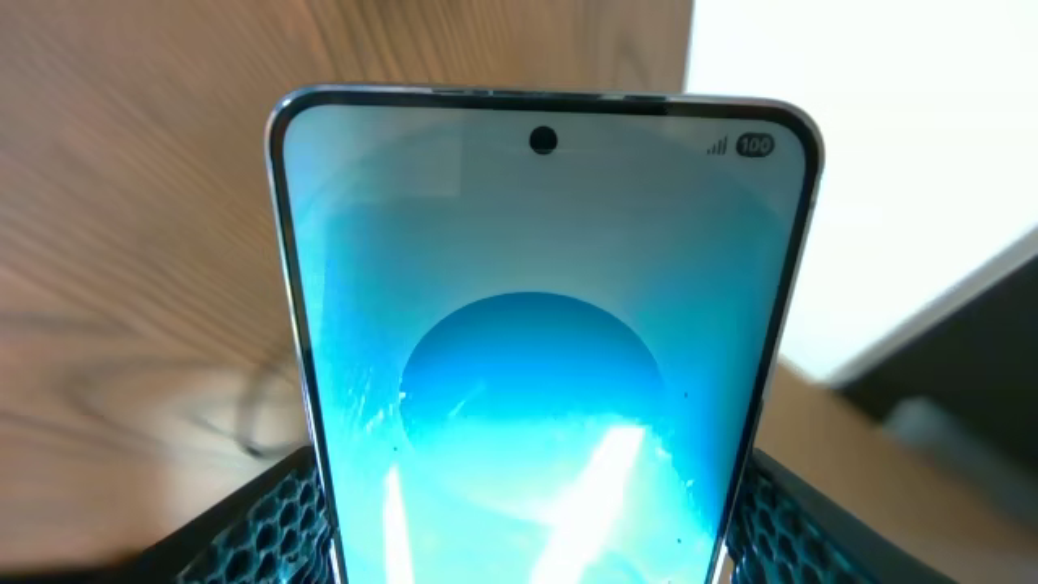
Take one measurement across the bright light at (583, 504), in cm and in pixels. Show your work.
Real size ~ 1.0 cm
Opposite edges: (562, 494), (615, 520)
Size in pixels = sqrt((615 - 562)**2 + (520 - 494)**2) = 59 px
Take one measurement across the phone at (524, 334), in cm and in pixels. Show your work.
Real size ~ 7.0 cm
Opposite edges: (295, 334), (777, 334)
Size in pixels = 777 - 295 = 482 px
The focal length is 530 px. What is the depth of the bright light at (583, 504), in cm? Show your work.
Distance from the camera = focal length * real size / size in pixels = 530 * 1.0 / 59 = 9.0 cm
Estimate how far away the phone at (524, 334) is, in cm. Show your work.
Distance from the camera = focal length * real size / size in pixels = 530 * 7.0 / 482 = 7.7 cm
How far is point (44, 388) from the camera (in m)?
0.300
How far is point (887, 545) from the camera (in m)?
0.066
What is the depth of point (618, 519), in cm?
9.0
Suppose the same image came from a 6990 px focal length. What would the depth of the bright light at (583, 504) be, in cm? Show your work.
Distance from the camera = focal length * real size / size in pixels = 6990 * 1.0 / 59 = 118.5 cm
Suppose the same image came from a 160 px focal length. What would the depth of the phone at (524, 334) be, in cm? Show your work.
Distance from the camera = focal length * real size / size in pixels = 160 * 7.0 / 482 = 2.3 cm
